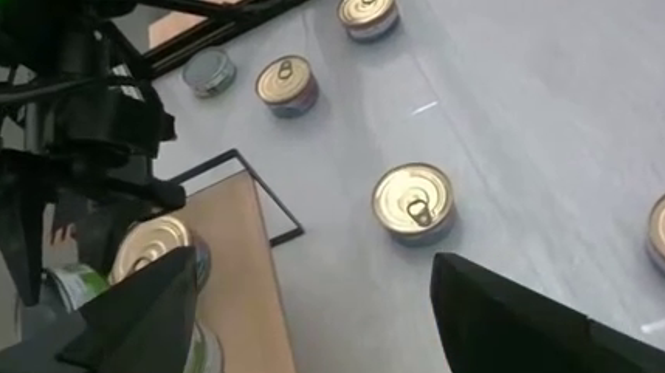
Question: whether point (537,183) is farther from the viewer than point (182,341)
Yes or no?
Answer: yes

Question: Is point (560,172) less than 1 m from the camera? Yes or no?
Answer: yes

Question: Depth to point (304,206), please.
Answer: around 0.640 m

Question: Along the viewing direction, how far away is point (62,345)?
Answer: around 0.059 m

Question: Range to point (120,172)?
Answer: around 0.346 m

